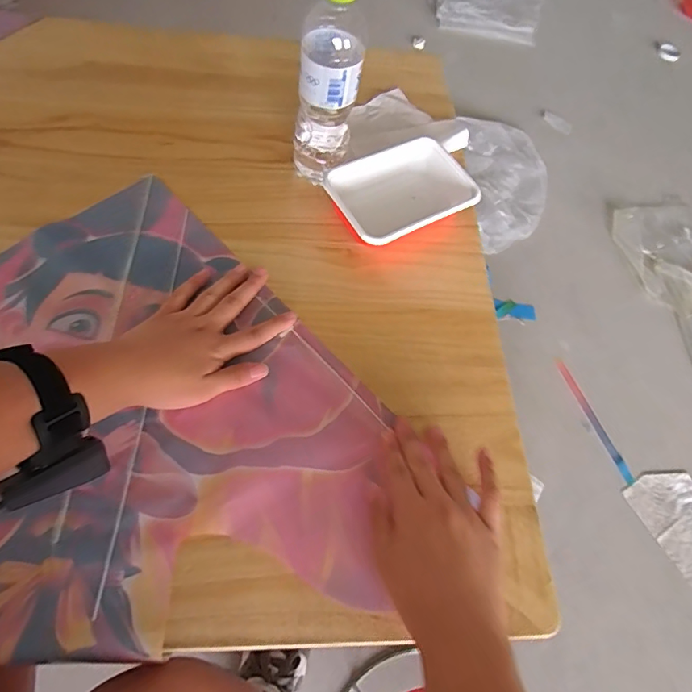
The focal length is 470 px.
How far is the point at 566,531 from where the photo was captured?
951 mm

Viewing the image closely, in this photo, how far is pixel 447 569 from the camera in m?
0.359

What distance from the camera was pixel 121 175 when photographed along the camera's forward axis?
0.522 meters

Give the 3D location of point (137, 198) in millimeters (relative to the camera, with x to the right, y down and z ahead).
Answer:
(-235, -166, 502)

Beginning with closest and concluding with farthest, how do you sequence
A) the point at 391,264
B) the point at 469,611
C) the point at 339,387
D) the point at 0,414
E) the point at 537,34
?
the point at 0,414, the point at 469,611, the point at 339,387, the point at 391,264, the point at 537,34

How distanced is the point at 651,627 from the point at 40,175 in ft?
3.933

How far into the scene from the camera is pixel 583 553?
0.939 meters

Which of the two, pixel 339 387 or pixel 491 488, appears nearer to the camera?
pixel 491 488

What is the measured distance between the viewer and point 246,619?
38.3 cm

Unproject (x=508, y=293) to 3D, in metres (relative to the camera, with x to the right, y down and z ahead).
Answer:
(0.382, -0.128, 1.111)

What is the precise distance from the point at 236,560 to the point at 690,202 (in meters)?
1.578

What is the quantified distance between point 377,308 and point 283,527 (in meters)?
0.230

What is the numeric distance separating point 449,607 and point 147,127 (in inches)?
23.39

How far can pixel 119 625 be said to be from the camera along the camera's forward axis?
369 millimetres

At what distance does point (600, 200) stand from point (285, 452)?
1.262 meters

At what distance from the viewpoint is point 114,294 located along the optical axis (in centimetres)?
46.0

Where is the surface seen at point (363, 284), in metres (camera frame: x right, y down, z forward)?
(0.018, -0.069, 0.503)

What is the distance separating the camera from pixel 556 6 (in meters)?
1.698

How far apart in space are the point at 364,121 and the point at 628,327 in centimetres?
91.5

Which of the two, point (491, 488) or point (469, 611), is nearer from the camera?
point (469, 611)

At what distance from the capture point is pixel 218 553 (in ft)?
1.296

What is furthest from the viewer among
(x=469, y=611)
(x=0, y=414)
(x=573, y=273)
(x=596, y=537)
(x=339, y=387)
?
(x=573, y=273)

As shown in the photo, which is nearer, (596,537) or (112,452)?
(112,452)
